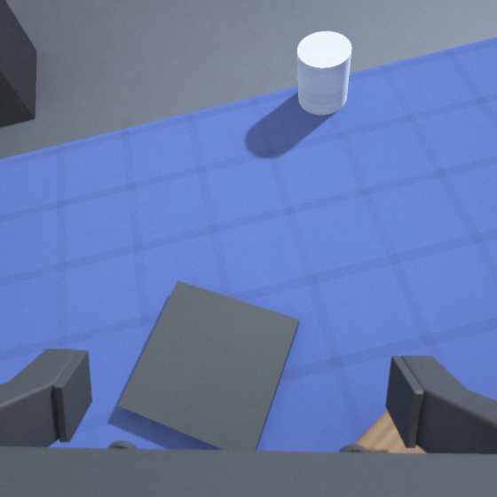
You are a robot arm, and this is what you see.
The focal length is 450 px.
Need to align with the cylinder: what's my horizontal and vertical correction? (in cm) -> Correction is 3.9 cm right and 8.8 cm up.
Which direction, left or right, aligns the end effector with the tile at <212, 367>? -> The tile at <212, 367>? left.
Does the surface at <302, 200> lie left or right of the jaws? -> Right.
I need to line up with the surface at <489, 384>. How far sideways? (in cm) -> 9.3 cm right, more or less.
What's the approach distance from the fingertips to the tile at <212, 367>? (in cm) -> Approx. 5.5 cm.
does the gripper need to shift left to line up with the surface at <387, 71> -> no
tcp to the cylinder along the approach axis, how far
(in cm) -> 12.8 cm.
If the gripper moves 7.8 cm in the direction it points, is it still short of the surface at <387, 71>, or not? -> yes
